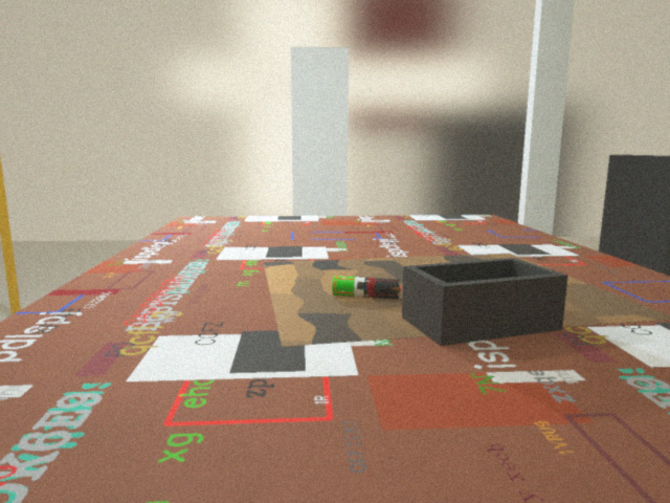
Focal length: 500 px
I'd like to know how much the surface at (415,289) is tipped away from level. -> 90 deg.
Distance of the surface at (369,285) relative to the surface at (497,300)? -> 5.8 in.
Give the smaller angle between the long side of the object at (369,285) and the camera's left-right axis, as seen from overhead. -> 10 deg.
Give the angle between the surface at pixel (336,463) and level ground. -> 0 deg.
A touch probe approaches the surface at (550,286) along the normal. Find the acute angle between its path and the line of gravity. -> 90 deg.
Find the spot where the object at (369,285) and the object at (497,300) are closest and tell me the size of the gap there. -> 1.8 in.
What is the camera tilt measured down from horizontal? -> 12 deg.
